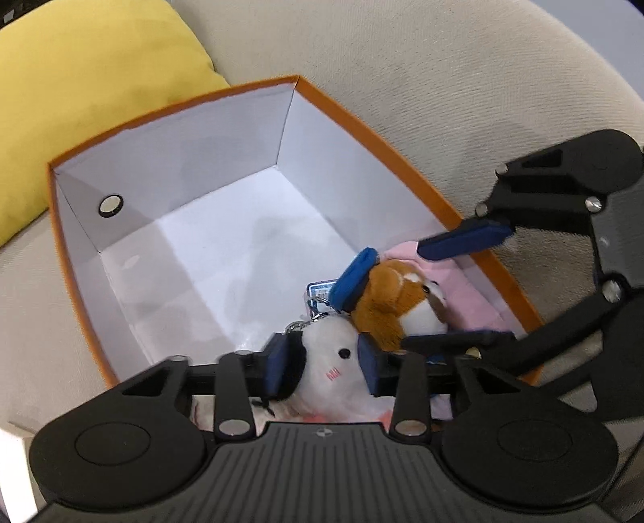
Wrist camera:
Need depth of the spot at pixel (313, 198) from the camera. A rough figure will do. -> 26 centimetres
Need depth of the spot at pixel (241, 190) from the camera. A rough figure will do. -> 26 centimetres
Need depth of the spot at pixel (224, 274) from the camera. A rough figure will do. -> 22 centimetres
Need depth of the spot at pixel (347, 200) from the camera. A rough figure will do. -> 24 centimetres
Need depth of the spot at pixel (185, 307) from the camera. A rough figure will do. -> 20 centimetres
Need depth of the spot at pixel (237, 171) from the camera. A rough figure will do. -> 26 centimetres
